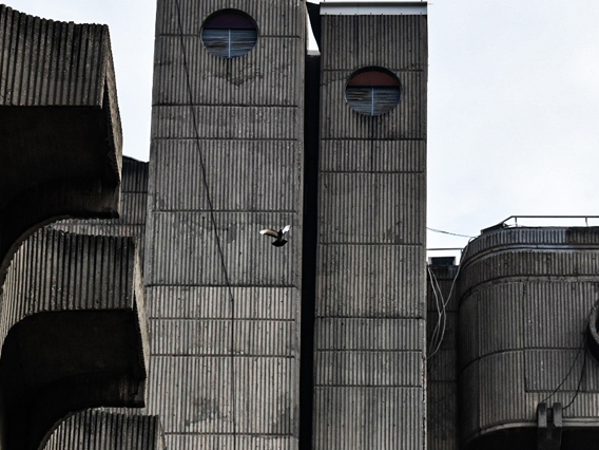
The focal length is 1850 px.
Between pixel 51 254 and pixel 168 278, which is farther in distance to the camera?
pixel 168 278

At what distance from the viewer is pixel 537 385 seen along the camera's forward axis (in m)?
51.9

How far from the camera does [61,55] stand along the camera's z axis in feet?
71.3

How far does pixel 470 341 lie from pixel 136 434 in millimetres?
25251

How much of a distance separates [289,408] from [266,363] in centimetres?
136

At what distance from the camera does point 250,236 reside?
5108 centimetres

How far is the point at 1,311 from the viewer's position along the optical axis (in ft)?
80.4

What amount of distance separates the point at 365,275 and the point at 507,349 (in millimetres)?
4621

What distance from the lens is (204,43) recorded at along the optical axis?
53.5 meters

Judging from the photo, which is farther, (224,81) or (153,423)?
(224,81)

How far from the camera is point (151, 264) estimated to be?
5084 cm

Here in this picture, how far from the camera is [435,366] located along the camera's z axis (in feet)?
179

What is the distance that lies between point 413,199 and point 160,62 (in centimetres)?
826

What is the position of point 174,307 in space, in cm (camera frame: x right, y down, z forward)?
(-340, 225, 5037)

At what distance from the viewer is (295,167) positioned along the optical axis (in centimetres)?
5166

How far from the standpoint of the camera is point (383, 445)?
50718 millimetres

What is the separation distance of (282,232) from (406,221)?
231 inches

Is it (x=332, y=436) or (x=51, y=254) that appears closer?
(x=51, y=254)

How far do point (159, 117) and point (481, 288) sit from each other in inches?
415

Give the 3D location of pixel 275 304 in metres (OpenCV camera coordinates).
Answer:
(-0.65, 2.17, 50.39)

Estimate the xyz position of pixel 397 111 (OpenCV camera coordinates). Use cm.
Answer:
(284, -330, 5380)
